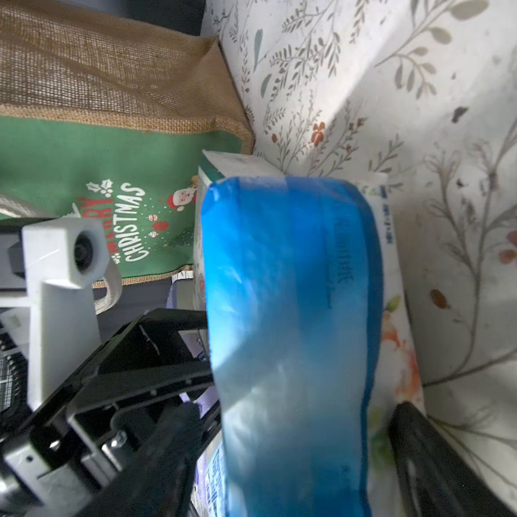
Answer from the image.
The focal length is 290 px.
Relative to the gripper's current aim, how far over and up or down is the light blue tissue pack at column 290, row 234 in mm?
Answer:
left by 3 millimetres, then up by 57 millimetres
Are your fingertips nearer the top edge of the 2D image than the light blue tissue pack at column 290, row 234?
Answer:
no
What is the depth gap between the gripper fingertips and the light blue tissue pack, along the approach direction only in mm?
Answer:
10 millimetres
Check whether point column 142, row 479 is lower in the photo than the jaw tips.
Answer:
yes
